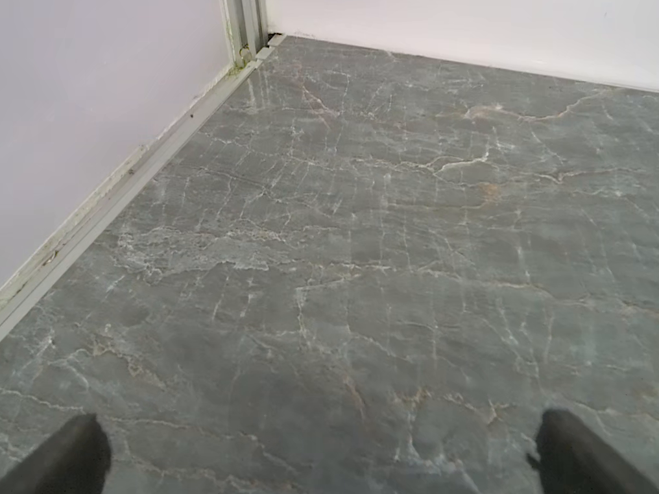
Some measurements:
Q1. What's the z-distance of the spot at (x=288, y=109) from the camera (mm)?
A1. Around 352 mm.

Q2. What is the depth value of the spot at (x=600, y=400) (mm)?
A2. I'd estimate 206 mm.

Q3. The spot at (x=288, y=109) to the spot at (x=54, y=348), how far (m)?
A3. ~0.227 m

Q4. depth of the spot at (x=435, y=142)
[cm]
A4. I'd estimate 32.1 cm.

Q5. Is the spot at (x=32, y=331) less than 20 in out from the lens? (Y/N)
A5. Y

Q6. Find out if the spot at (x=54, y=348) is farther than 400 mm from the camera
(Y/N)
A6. N

